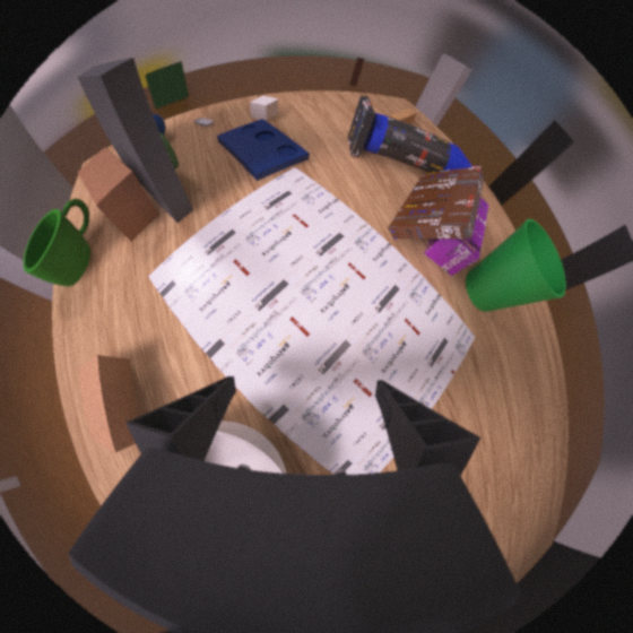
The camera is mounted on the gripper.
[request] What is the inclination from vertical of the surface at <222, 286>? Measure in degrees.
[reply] 90 deg
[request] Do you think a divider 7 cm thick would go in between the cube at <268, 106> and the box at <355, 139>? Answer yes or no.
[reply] yes
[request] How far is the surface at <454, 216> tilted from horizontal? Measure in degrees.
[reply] 52 deg
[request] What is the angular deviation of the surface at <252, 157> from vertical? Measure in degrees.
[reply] 90 deg
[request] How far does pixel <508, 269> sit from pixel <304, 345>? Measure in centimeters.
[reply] 21 cm
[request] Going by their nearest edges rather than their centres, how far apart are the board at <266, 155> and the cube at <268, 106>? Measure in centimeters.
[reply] 1 cm
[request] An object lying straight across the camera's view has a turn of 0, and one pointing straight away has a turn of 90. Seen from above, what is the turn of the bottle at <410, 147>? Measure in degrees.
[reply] 8 deg
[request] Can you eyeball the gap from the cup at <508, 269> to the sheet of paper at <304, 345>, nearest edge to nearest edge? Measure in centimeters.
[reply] 3 cm
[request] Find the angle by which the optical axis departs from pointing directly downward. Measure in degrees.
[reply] 15 deg
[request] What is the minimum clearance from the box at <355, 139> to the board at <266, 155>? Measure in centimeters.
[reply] 6 cm
